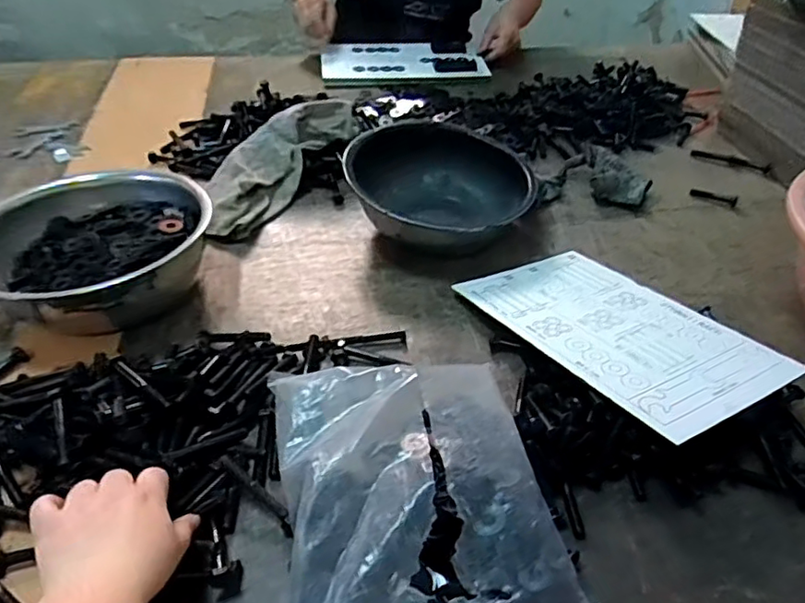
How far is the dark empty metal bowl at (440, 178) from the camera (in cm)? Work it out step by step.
Edge pixels: (348, 186), (538, 186)
Physical size ≈ 24.9 cm
Size in pixels = 538 − 348 = 190 px
Focal length ≈ 590 px
Depth = focal length × physical size ÷ size in pixels = 590 × 24.9 ÷ 190 = 77.3 cm
